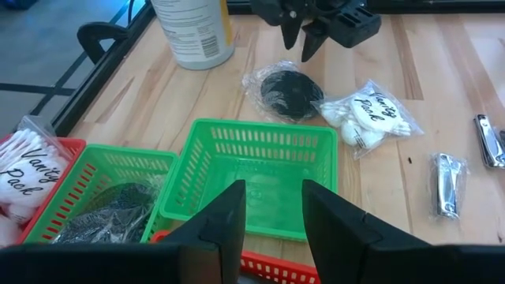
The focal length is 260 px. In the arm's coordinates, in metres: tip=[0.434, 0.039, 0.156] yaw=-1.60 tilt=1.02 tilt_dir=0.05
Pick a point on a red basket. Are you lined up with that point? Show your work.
Red basket: at (282, 271)
Spot straight below the gripper: (286, 256)
Gap right in the image ≈ -0.004 m
Gap up in the image ≈ -0.008 m
Image right, in the arm's axes = (cos(yaw), sin(yaw)) = (cos(-1.60), sin(-1.60)) = (-0.029, -1.000)
Image up, in the arm's axes = (-sin(yaw), cos(yaw)) = (1.000, -0.029)
Move = gap right * image right + gap up * image up = -0.004 * (-0.029, -1.000) + (-0.008) * (1.000, -0.029) = (-0.008, 0.004) m
Target = tip + move = (0.434, 0.039) + (-0.008, 0.004) = (0.426, 0.043) m
Distance to move = sqrt((-0.008)^2 + 0.004^2) = 0.009 m
Lined up (within 0.02 m)? 0.009 < 0.02, so yes
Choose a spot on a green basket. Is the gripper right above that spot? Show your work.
Green basket: at (269, 154)
Spot straight below the gripper: (286, 256)
Gap right in the image ≈ -0.013 m
Gap up in the image ≈ 0.123 m
Image right, in the arm's axes = (cos(yaw), sin(yaw)) = (cos(-1.60), sin(-1.60)) = (-0.029, -1.000)
Image up, in the arm's axes = (-sin(yaw), cos(yaw)) = (1.000, -0.029)
Move = gap right * image right + gap up * image up = -0.013 * (-0.029, -1.000) + 0.123 * (1.000, -0.029) = (0.123, 0.009) m
Target = tip + move = (0.434, 0.039) + (0.123, 0.009) = (0.557, 0.048) m
Distance to move = sqrt(0.123^2 + 0.009^2) = 0.123 m
Lined up (within 0.02 m)? 0.123 >= 0.02, so no
